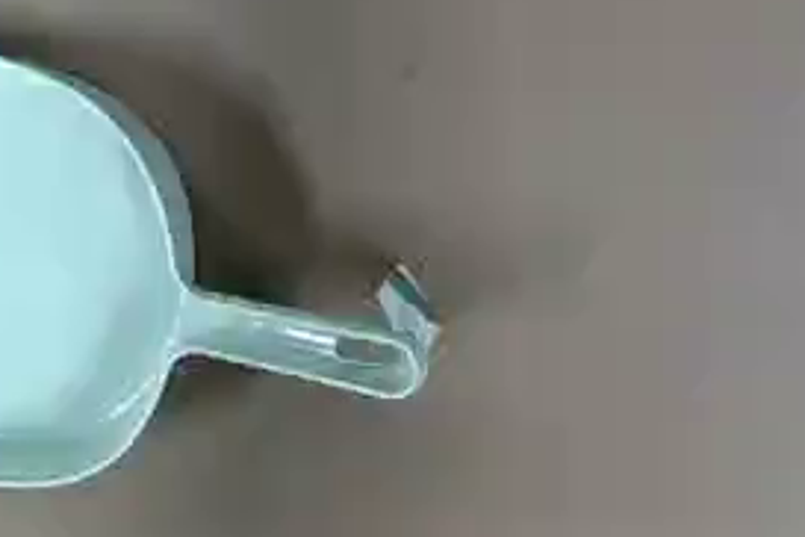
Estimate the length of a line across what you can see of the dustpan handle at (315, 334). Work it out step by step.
Physical size ≈ 12.8 cm
Edge pixels: (178, 334), (434, 334)
Size in the image = 434 - 178 = 256 px
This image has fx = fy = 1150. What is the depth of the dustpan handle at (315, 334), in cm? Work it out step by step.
Depth = focal length * physical size / size in the image = 1150 * 12.8 / 256 = 57.5 cm
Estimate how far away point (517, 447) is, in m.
0.621
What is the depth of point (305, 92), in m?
0.588
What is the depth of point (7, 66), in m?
0.572
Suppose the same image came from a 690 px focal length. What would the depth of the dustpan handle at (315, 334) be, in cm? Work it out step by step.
Depth = focal length * physical size / size in the image = 690 * 12.8 / 256 = 34.5 cm
